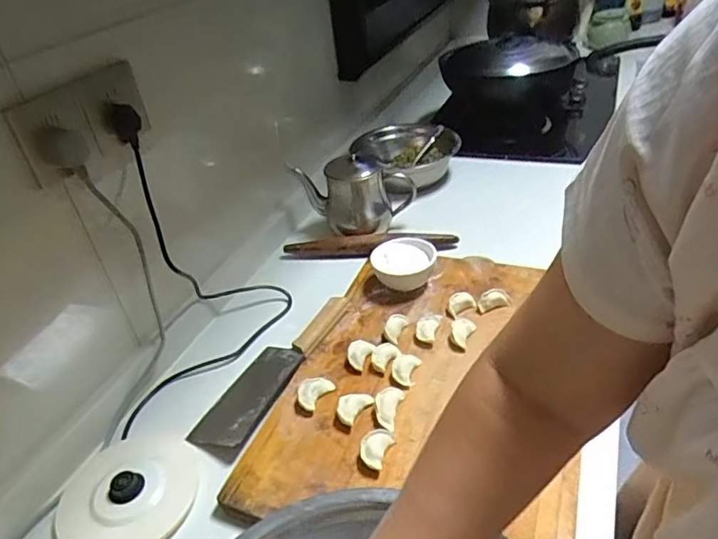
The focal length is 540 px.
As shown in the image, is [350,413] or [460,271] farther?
[460,271]

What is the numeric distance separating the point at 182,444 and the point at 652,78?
2.117 ft

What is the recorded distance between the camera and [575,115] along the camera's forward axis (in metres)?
1.56

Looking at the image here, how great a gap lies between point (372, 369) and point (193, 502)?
265 millimetres

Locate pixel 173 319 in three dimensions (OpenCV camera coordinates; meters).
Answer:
(-0.275, 0.074, 0.808)

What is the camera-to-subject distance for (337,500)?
495 millimetres

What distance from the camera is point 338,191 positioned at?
98.0 centimetres

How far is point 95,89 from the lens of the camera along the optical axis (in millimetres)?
735

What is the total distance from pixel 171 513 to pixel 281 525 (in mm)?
183

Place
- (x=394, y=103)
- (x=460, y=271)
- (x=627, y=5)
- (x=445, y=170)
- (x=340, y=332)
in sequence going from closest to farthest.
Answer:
(x=340, y=332) < (x=460, y=271) < (x=445, y=170) < (x=394, y=103) < (x=627, y=5)

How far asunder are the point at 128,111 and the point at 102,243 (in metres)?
0.17

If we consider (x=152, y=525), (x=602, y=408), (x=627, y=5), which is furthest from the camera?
(x=627, y=5)

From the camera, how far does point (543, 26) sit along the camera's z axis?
66.51 inches

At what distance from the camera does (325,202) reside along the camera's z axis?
3.346 feet

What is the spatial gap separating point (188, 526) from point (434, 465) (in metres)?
0.35

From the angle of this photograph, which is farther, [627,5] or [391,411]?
[627,5]

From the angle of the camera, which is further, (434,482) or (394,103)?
(394,103)

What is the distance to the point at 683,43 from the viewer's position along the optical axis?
0.759 feet

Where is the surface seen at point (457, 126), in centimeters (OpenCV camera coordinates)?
(22.4, -32.4, 123.8)

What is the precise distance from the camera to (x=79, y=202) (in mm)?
671

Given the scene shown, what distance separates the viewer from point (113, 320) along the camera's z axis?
0.77 m

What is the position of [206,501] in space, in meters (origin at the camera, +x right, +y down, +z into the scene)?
(-0.169, 0.257, 0.605)

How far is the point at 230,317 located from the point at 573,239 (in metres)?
0.69
